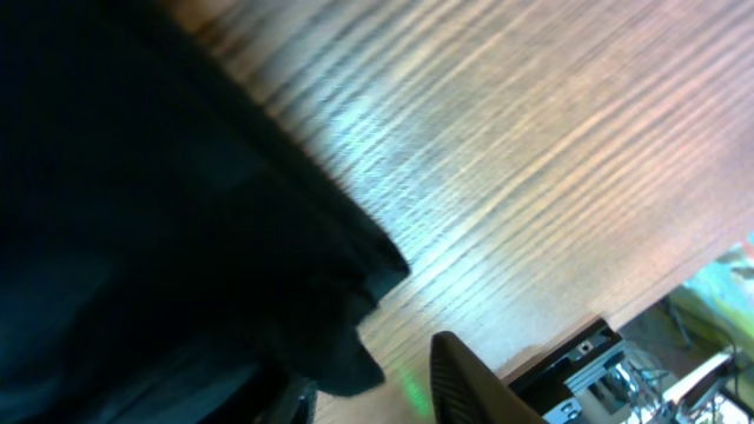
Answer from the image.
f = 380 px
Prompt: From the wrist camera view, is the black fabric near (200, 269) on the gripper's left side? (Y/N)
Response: Y

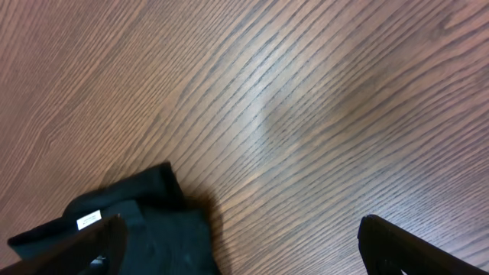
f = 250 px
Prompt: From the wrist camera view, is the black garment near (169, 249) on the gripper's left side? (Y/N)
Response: Y

